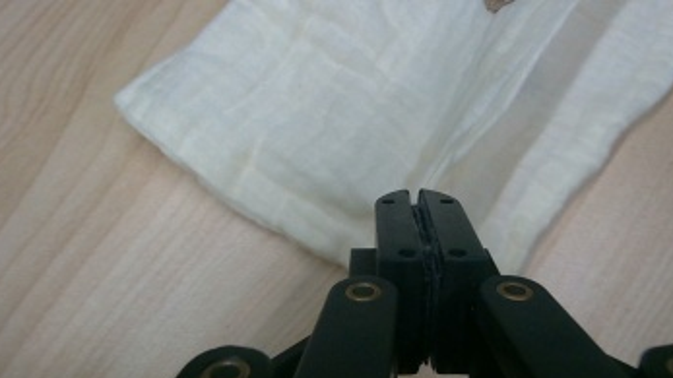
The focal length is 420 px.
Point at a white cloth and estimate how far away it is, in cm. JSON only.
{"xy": [330, 101], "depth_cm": 15.6}
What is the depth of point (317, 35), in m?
0.163
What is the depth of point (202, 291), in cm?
13.9
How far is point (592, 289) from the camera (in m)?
0.139
